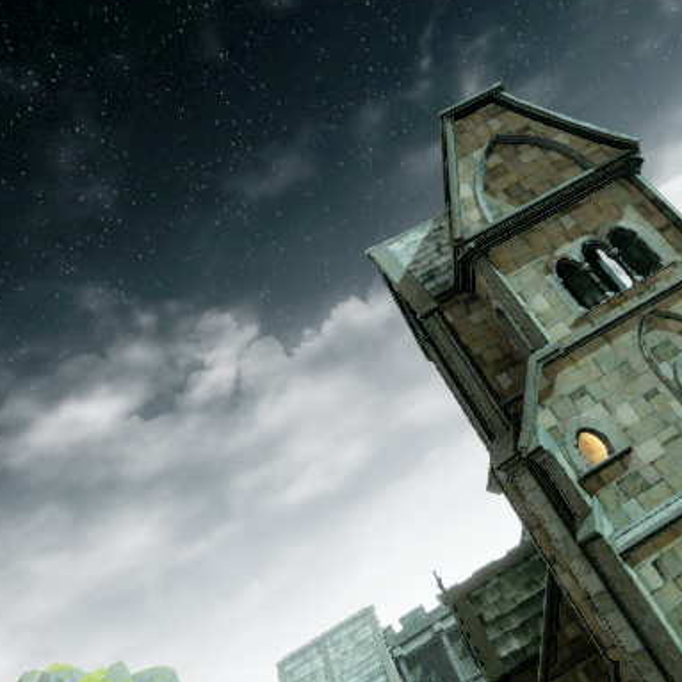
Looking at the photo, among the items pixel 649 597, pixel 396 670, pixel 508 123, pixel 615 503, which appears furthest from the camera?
pixel 396 670

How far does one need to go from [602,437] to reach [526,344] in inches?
149

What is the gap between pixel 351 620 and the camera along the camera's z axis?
4995cm

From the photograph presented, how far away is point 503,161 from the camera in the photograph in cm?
1790

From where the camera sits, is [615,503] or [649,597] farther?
[615,503]

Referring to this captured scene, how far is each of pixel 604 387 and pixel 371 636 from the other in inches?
1568

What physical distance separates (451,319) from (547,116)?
739 centimetres

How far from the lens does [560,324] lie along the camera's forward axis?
15677 mm

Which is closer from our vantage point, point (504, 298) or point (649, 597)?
point (649, 597)

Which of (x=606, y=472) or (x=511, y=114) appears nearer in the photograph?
(x=606, y=472)

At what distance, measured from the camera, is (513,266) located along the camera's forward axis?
652 inches

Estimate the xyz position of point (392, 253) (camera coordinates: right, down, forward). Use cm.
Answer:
(210, -353, 2174)

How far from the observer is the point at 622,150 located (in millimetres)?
16852

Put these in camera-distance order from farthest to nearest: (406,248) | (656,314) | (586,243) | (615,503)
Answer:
(406,248), (586,243), (656,314), (615,503)

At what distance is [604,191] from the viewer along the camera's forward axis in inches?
663

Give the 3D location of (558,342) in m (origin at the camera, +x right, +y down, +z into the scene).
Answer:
(5.93, -0.06, 15.19)

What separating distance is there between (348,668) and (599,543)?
39366 mm

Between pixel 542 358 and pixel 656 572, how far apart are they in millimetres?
5324

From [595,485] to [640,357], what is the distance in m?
3.62

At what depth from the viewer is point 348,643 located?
4868cm

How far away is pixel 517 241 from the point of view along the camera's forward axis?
16820 millimetres

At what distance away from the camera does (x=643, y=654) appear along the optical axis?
1455cm

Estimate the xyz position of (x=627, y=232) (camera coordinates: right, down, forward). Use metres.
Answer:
(8.65, -3.33, 16.27)
